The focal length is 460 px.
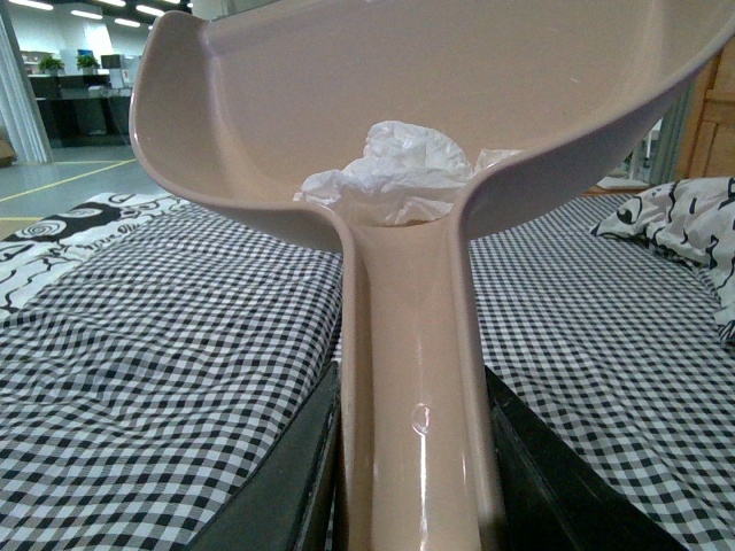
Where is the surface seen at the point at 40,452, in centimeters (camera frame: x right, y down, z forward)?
(-33.0, 17.3, 46.0)

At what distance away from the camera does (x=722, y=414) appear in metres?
0.57

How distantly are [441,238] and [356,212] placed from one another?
6.2 cm

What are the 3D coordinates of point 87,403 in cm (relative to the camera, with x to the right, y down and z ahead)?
(-33.0, 14.4, 53.8)

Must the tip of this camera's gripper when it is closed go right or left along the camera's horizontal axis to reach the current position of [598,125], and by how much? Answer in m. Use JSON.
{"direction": "right", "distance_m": 0.041}

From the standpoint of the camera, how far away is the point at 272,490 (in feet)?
0.22

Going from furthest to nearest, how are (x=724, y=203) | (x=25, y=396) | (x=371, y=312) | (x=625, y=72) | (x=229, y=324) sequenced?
(x=724, y=203), (x=229, y=324), (x=25, y=396), (x=625, y=72), (x=371, y=312)

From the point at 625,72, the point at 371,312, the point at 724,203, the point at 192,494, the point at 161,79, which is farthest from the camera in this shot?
the point at 724,203

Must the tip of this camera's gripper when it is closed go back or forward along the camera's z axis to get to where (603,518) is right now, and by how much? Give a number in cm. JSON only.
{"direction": "back", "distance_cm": 4.2}

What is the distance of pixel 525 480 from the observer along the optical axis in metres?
0.07

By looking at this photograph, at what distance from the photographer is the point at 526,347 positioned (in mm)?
722

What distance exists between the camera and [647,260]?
1.06 m

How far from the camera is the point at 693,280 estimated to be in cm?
94.0

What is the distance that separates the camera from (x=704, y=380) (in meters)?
0.63

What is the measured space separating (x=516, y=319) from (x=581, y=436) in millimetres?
293

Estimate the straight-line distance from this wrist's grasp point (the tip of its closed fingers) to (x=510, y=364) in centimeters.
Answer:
62.0

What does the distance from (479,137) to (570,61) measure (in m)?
0.04

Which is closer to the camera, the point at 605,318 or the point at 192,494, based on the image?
the point at 192,494

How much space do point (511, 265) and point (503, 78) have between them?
904 mm

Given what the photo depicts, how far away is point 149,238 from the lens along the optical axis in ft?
3.21

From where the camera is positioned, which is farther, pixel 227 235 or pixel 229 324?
pixel 227 235

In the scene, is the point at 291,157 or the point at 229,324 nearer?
the point at 291,157

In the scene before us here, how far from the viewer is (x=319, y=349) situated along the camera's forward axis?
669 mm

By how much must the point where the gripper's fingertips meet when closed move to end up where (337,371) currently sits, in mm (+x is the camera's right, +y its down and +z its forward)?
(-15, -3, -6)

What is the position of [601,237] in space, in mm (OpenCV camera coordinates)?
(627, -120, 1217)

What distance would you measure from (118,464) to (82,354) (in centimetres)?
64.6

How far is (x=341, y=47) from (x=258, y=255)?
0.74 m
